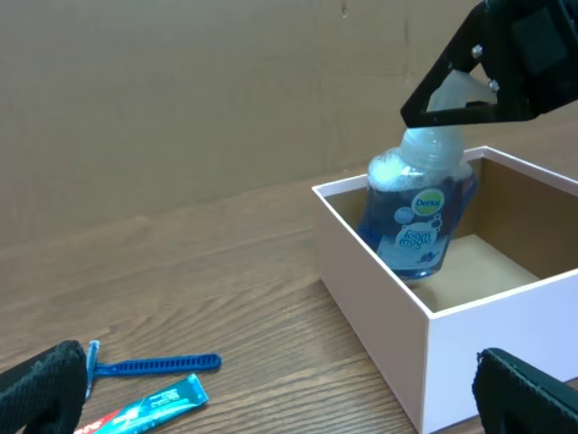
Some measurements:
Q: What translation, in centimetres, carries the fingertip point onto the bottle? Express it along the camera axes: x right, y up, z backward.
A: (9.9, 6.5, -18.8)
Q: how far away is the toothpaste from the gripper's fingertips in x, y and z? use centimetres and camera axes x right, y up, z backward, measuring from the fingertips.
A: (-9.5, -10.2, -18.3)
